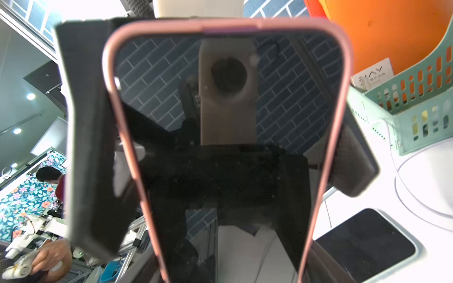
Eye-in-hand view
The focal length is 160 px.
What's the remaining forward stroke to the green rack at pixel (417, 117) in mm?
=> 167 mm.
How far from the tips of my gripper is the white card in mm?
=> 400 mm.
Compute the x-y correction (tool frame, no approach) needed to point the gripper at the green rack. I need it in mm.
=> 277 mm right, 20 mm up.
